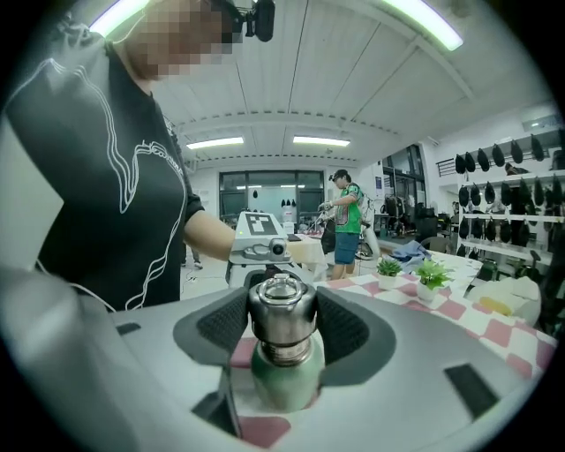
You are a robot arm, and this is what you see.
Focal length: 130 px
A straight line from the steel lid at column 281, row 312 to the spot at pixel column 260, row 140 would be three hundred fifty-three centimetres long.
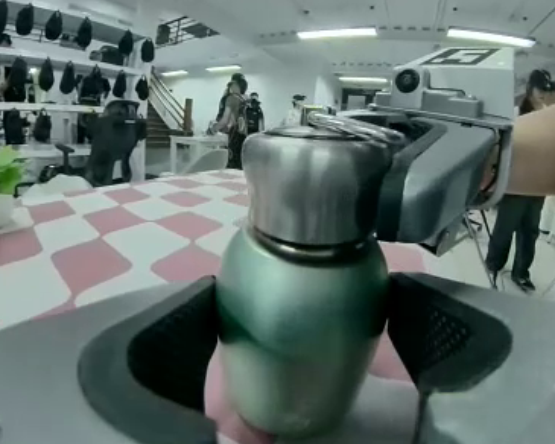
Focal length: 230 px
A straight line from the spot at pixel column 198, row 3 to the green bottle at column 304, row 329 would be four hundred thirteen centimetres long.
